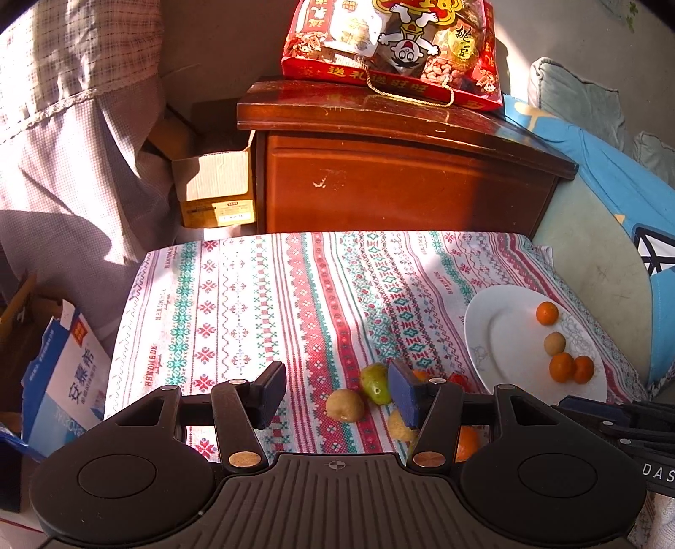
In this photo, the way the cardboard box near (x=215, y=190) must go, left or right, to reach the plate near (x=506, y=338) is right.
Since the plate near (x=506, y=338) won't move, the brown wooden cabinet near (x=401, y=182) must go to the right in the image to meet it.
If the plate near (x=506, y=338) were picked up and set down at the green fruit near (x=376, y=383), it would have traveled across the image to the left.
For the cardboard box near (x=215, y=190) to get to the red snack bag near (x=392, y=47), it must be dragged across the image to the right.
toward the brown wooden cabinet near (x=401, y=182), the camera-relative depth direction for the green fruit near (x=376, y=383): farther
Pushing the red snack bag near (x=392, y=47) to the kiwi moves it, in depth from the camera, closer
